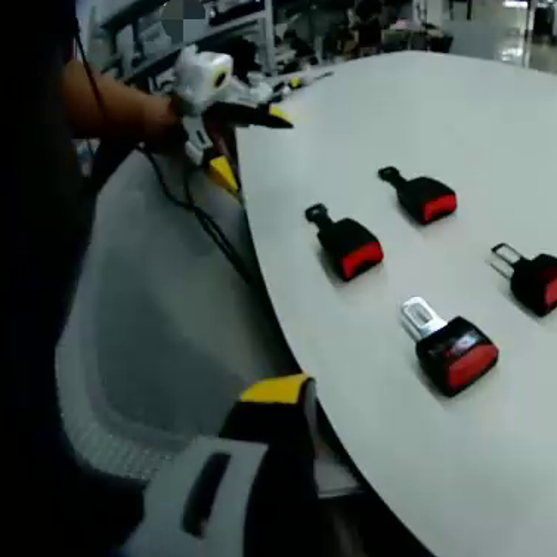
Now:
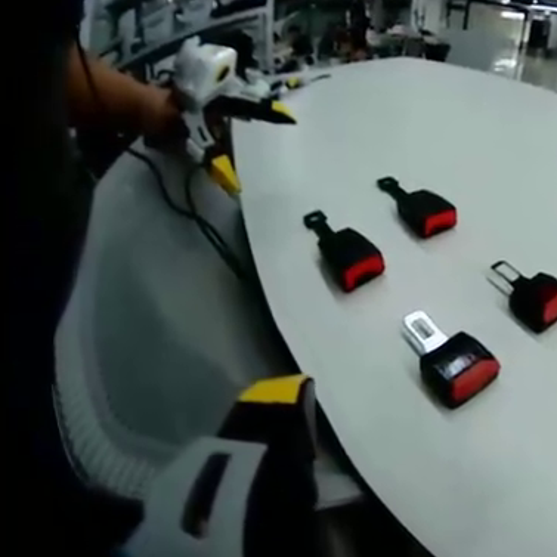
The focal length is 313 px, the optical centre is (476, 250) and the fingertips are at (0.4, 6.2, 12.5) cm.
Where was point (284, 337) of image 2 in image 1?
[283, 329]
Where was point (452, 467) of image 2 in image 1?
[449, 458]
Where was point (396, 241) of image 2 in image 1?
[396, 229]
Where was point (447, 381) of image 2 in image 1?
[443, 367]
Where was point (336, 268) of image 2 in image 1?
[334, 258]
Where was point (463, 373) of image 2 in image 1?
[459, 359]
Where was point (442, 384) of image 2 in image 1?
[439, 371]
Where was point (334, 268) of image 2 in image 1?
[333, 258]
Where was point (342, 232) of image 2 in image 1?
[341, 223]
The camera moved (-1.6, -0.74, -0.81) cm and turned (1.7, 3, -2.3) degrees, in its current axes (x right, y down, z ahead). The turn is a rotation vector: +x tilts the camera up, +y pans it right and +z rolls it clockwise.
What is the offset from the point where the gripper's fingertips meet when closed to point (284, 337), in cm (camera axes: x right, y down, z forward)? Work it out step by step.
Match in image 1: (283, 329)
Lens distortion: noticeable, but triangulation still works here
With the camera's turn undone = (283, 329) rotated by (-1.7, -3, 2.3) degrees = (255, 333)
Shift in x = 255 − 284 = -29 px
Pixels from centre = 255 − 476 = -221 px
Depth = (focal length × move right − pixels from centre × move ahead) / shift = (313 × (-1.6) − (-221) × (-0.81)) / (-29) = (-500.8 − 179.01) / (-29) = -679.81 / (-29) = 23.4 cm
Right of the camera ≈ -17.2 cm
Down from the camera ≈ 7.8 cm
Offset = (right, down, depth) − fingertips = (-17.2, 7.8, 23.4) − (0.4, 6.2, 12.5) = (-17.6, 1.6, 10.9) cm
Between the fingers? no
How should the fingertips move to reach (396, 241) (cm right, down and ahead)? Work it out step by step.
Match in image 1: (396, 229)
Lens distortion: small
With the camera's turn undone = (396, 229) rotated by (-1.7, -3, 2.3) degrees = (379, 235)
Shift in x = 379 − 396 = -17 px
Pixels from centre = 379 − 476 = -97 px
Depth = (focal length × move right − pixels from centre × move ahead) / shift = (313 × (-1.6) − (-97) × (-0.81)) / (-17) = (-500.8 − 78.57) / (-17) = -579.37 / (-17) = 34.1 cm
Right of the camera ≈ -8.9 cm
Down from the camera ≈ -1.0 cm
Offset = (right, down, depth) − fingertips = (-8.9, -1.0, 34.1) − (0.4, 6.2, 12.5) = (-9.3, -7.2, 21.6) cm
Between the fingers? no
